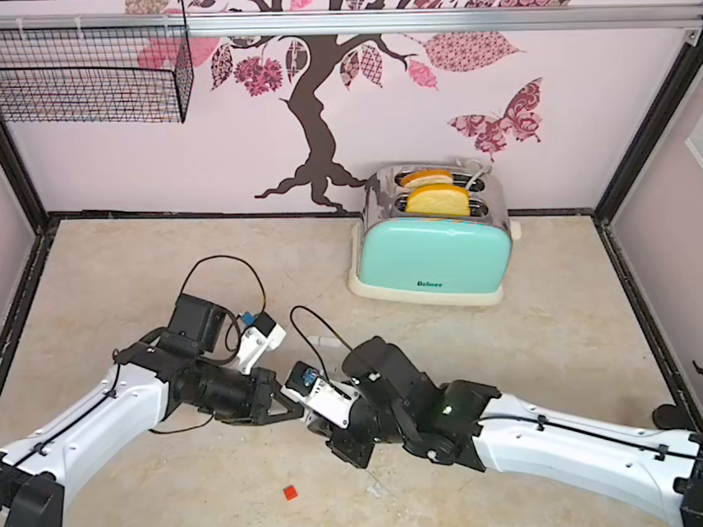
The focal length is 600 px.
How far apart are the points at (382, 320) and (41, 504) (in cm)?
73.0
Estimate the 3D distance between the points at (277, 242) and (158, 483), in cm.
51.3
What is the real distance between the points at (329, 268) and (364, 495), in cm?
43.1
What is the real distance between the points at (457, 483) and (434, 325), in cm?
28.4
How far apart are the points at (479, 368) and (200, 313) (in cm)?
53.0
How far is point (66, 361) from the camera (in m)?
1.027
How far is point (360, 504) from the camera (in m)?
0.864
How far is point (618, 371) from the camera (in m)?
1.001
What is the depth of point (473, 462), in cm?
59.0
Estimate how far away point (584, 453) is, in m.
0.506
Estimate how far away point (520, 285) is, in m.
1.121
